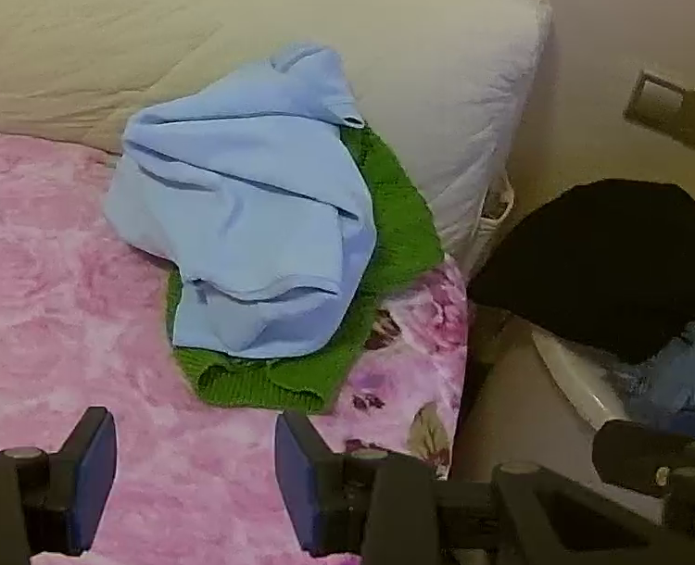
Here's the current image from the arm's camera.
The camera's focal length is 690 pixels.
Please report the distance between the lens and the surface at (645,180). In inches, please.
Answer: The surface at (645,180) sits about 41.3 inches away.
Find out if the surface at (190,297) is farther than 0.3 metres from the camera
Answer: yes
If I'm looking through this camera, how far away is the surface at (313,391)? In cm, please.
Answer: Approximately 65.1 centimetres.
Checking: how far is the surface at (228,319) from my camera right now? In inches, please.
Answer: About 25.1 inches from the camera.
